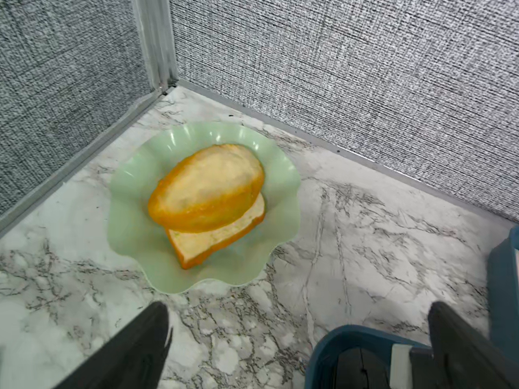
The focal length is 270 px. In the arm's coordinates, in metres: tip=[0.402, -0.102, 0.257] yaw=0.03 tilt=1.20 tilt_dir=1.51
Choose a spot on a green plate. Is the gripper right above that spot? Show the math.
Green plate: pixel (234, 264)
Spot straight below the gripper: (234, 379)
Error right in the picture ~ -0.015 m
Error up in the picture ~ 0.097 m
Picture right, in the arm's axes = (cos(yaw), sin(yaw)) = (cos(0.03), sin(0.03)) = (1.000, 0.030)
Picture up, in the arm's axes = (-sin(yaw), cos(yaw)) = (-0.030, 1.000)
Move = error right * picture right + error up * picture up = -0.015 * (1.000, 0.030) + 0.097 * (-0.030, 1.000) = (-0.018, 0.097) m
Goal = tip + move = (0.402, -0.102) + (-0.018, 0.097) = (0.384, -0.005) m
Length of the move = sqrt((-0.018)**2 + 0.097**2) = 0.099 m
Lined up (within 0.02 m)? 0.099 >= 0.02, so no
